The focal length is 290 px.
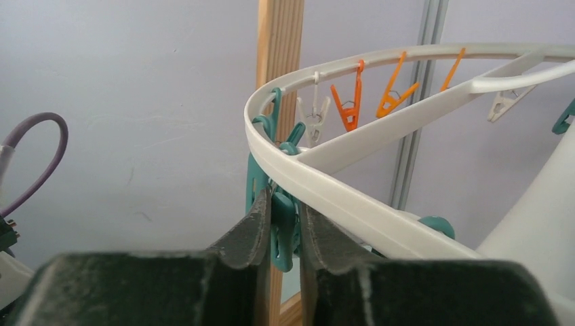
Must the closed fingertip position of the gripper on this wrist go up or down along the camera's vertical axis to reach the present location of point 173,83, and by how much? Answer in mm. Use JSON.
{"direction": "up", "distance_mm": 160}

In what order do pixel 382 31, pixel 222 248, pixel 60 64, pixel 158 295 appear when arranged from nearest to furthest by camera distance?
1. pixel 158 295
2. pixel 222 248
3. pixel 60 64
4. pixel 382 31

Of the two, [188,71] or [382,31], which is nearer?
[188,71]

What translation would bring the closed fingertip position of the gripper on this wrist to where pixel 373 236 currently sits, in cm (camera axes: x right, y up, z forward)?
(3.2, -1.0, -4.3)

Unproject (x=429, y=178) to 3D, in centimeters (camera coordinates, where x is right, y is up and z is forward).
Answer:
(31.5, -3.4, 65.8)

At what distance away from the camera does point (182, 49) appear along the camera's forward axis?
51.0 cm

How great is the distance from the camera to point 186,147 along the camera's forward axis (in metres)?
0.582

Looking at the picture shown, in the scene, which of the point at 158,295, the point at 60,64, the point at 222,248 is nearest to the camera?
the point at 158,295

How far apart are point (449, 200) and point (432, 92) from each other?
0.232 m

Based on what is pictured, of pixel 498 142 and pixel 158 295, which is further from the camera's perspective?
pixel 498 142

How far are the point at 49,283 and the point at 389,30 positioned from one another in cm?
66.1

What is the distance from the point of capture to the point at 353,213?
111 millimetres

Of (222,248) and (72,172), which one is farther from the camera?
(72,172)

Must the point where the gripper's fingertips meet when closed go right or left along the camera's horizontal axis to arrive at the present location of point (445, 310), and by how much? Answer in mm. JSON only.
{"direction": "right", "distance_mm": 18}

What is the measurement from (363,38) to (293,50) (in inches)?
13.42

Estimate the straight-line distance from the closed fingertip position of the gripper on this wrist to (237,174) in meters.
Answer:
0.496

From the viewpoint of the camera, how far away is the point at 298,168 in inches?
5.00

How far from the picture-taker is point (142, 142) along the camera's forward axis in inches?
21.94

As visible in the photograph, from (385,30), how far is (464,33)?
0.146 m

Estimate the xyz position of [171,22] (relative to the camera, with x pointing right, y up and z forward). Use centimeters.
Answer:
(-20.0, 23.6, 48.9)

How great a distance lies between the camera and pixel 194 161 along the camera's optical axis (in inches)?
23.54

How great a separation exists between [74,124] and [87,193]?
5.49 inches

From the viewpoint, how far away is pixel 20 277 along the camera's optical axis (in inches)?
6.89

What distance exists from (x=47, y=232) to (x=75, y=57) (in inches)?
14.04

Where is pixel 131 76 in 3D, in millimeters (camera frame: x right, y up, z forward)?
(-276, 151, 507)

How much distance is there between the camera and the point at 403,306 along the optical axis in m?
0.030

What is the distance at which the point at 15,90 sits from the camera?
0.473 meters
